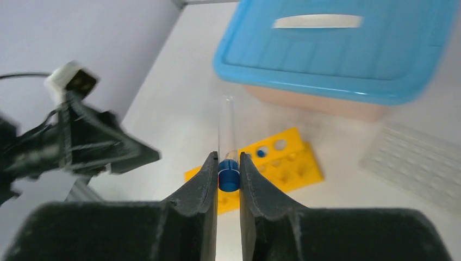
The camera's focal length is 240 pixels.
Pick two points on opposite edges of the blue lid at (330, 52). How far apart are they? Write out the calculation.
Physical size ~ 32.3 cm
Edges: (217, 52), (441, 52)
Apparent size = 441 - 217 = 224 px
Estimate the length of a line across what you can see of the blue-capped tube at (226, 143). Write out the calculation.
Physical size ~ 1.1 cm
Edges: (218, 144), (236, 143)
Apparent size = sqrt((236 - 218)**2 + (144 - 143)**2) = 18 px
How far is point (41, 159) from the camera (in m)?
0.300
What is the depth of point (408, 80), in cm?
26.8
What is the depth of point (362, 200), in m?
0.375
